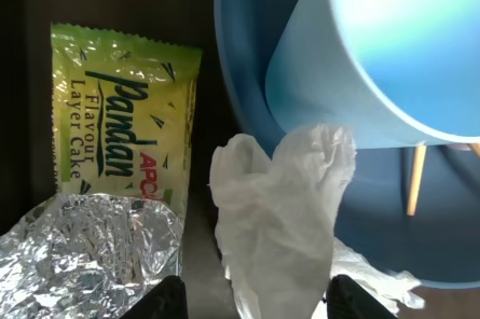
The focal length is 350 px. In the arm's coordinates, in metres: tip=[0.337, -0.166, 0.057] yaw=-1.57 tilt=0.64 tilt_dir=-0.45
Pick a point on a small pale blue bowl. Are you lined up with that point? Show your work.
Small pale blue bowl: pixel (413, 60)
Spot straight below the gripper: (248, 291)
Offset right in the image: about 0.075 m
Offset up in the image: about 0.084 m
Image right, in the arm's axes = (cos(yaw), sin(yaw)) = (cos(-1.57), sin(-1.57)) = (0.001, -1.000)
Image up, in the arm's axes = (-sin(yaw), cos(yaw)) = (1.000, 0.001)
Move = offset right * image right + offset up * image up = 0.075 * (0.001, -1.000) + 0.084 * (1.000, 0.001) = (0.084, -0.075) m
Goal = tip + move = (0.337, -0.166) + (0.084, -0.075) = (0.421, -0.241) m
Distance to move = sqrt(0.084^2 + (-0.075)^2) = 0.113 m
Lined up (within 0.02 m)? 0.113 >= 0.02, so no
